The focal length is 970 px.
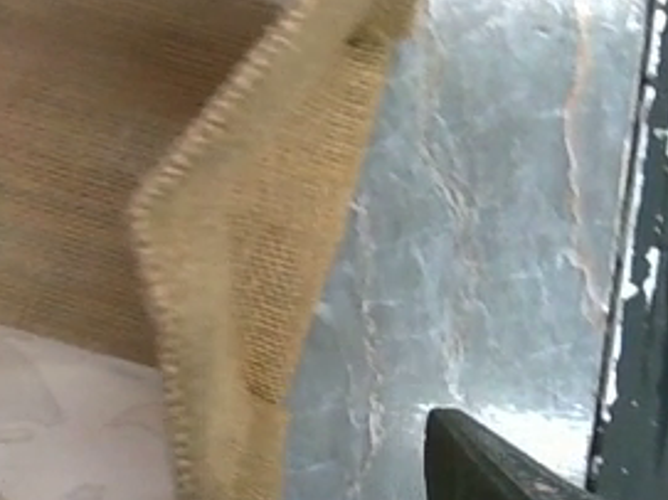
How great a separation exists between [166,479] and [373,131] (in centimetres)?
13.6

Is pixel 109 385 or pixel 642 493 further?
pixel 642 493

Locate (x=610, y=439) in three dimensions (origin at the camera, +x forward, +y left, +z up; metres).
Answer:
(0.290, -0.080, -0.056)

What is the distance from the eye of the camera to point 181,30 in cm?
28.0

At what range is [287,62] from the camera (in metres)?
0.146

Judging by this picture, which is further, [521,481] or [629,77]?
[629,77]

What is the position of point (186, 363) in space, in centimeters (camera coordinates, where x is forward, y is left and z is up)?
(13.8, 2.2, -1.6)

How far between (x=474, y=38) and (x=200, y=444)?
180 millimetres

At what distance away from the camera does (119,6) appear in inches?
11.03

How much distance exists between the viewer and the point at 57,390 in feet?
0.744

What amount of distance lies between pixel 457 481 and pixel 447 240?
0.162m

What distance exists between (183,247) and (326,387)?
15.1 cm

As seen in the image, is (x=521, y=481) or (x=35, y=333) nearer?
(x=521, y=481)

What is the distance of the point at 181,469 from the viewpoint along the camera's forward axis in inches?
5.41

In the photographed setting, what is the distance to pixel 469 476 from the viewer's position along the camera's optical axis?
124 millimetres

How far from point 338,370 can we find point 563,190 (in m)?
0.083

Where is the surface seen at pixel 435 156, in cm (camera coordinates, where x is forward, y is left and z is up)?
(28.6, -2.8, 2.7)

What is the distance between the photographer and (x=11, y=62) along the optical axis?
281 millimetres

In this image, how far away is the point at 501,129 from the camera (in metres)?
0.286

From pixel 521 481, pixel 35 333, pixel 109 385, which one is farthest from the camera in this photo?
pixel 35 333

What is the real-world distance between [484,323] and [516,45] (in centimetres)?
8.0

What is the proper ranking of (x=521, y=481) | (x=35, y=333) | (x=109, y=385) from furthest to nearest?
(x=35, y=333), (x=109, y=385), (x=521, y=481)

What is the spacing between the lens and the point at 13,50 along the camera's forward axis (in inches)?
11.04
